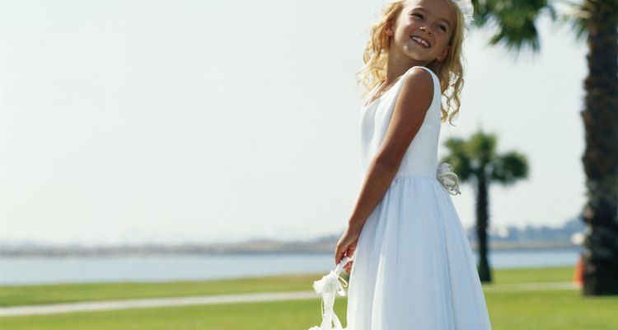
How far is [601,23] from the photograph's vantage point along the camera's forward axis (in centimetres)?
1673

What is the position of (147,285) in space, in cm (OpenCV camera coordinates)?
(-473, 354, 2830)

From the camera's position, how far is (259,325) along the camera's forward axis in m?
12.2

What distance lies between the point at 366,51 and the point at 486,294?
16056mm

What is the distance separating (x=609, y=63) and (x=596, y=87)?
0.48 metres

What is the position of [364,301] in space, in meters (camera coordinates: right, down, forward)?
(0.19, 0.47, 3.36)

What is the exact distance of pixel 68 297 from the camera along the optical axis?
873 inches

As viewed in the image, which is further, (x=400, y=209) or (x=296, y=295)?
(x=296, y=295)

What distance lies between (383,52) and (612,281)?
1432 centimetres

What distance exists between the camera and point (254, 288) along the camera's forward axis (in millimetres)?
25891

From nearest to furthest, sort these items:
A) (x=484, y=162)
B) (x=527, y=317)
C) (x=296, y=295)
(x=527, y=317)
(x=296, y=295)
(x=484, y=162)

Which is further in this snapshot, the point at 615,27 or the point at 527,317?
the point at 615,27

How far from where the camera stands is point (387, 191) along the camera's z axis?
11.0 ft

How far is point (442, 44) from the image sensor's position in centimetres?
348

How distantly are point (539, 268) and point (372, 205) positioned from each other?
41.4 m

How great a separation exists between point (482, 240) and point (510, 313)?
59.4 feet

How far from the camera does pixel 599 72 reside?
55.3ft

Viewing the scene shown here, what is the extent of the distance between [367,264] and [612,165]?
14.3 m

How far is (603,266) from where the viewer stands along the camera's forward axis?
1695cm

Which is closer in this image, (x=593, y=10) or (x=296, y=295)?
(x=593, y=10)

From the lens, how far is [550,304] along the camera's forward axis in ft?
50.3

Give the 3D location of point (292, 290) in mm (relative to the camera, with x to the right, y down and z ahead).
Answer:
(-422, 3138, 24062)

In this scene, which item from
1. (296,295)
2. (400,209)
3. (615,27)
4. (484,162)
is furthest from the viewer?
(484,162)
